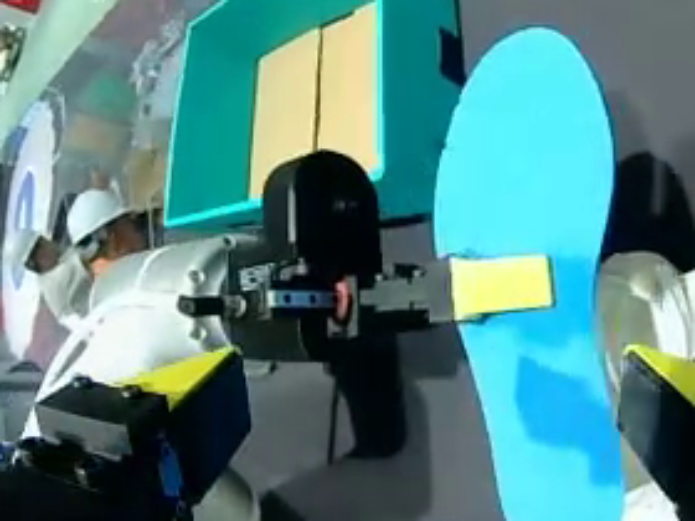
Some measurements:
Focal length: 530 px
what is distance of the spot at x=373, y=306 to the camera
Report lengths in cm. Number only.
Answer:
24.1
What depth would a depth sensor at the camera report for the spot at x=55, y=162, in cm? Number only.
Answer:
446.8
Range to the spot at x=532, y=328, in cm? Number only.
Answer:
21.1
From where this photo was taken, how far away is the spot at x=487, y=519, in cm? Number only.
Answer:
47.3
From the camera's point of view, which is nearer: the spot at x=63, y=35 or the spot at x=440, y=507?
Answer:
spot at x=440, y=507
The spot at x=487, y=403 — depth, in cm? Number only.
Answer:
22.5
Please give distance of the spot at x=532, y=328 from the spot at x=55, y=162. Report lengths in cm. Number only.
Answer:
522.9
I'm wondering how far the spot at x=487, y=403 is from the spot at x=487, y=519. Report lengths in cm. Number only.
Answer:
32.6
